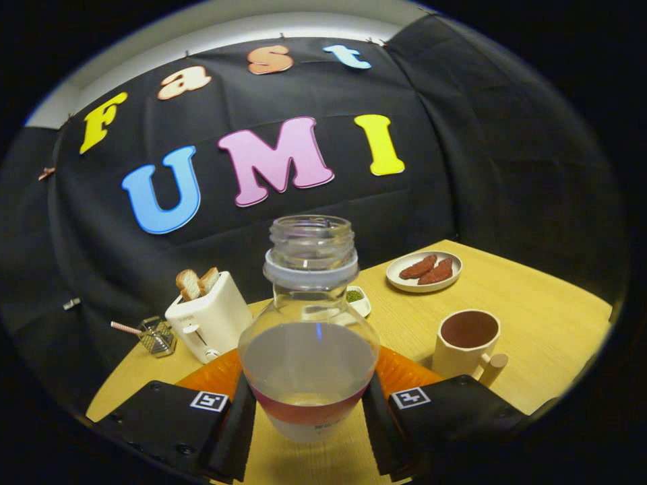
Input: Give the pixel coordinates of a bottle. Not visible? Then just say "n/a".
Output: [309, 337]
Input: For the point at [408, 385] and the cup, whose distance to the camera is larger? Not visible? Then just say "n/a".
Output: cup
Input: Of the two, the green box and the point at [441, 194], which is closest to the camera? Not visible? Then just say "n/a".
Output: n/a
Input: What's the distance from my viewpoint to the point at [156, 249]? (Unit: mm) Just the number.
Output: 596
